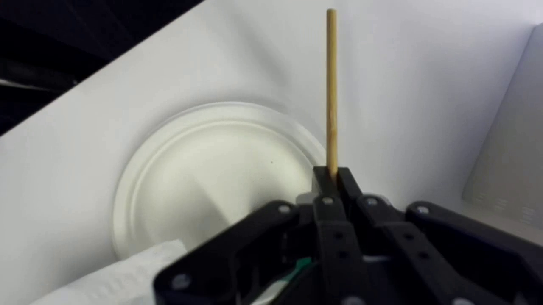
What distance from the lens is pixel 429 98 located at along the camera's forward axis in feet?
0.80

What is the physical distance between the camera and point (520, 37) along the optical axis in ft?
0.81

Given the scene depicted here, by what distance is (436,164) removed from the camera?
250 millimetres

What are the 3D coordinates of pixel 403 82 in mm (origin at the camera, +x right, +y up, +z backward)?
(99, 55, -239)

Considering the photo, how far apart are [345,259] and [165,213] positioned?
0.549 ft

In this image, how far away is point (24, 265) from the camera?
21.6cm

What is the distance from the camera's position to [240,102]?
221 mm

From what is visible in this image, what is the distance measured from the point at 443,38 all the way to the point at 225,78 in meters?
0.17

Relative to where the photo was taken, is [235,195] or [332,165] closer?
[332,165]

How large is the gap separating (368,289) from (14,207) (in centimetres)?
24.0

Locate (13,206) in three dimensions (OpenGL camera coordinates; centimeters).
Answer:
(-17.6, -3.6, -21.0)

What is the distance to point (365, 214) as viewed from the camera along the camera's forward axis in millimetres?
119

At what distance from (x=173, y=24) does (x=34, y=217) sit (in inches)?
6.37

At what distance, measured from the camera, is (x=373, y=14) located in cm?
22.9

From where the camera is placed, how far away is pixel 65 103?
20.7cm

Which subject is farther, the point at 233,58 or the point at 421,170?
the point at 421,170

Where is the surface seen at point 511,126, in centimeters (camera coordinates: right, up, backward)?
(17.8, 2.0, -23.3)

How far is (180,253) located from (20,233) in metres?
0.12

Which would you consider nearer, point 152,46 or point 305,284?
point 305,284

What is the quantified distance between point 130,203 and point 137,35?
0.85 meters

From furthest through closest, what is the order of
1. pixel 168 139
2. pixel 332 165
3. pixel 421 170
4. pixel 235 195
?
pixel 421 170, pixel 235 195, pixel 168 139, pixel 332 165

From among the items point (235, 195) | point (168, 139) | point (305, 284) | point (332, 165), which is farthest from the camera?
point (235, 195)

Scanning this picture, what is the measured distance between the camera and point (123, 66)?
0.21 m
